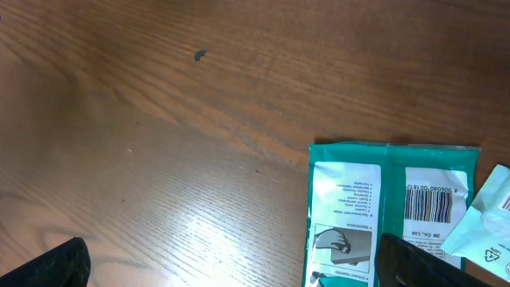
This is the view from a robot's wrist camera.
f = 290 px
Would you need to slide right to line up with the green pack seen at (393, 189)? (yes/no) Yes.
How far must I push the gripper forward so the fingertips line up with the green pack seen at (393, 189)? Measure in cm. Approx. 15.0 centimetres.
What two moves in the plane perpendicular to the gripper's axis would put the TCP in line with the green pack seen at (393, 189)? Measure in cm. Right by 15.0 centimetres, then down by 6.2 centimetres.
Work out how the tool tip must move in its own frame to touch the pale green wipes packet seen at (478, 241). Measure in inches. Right by 8.2 inches, then down by 3.5 inches, then forward by 4.4 inches.
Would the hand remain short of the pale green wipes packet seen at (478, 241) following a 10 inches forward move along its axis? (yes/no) No.
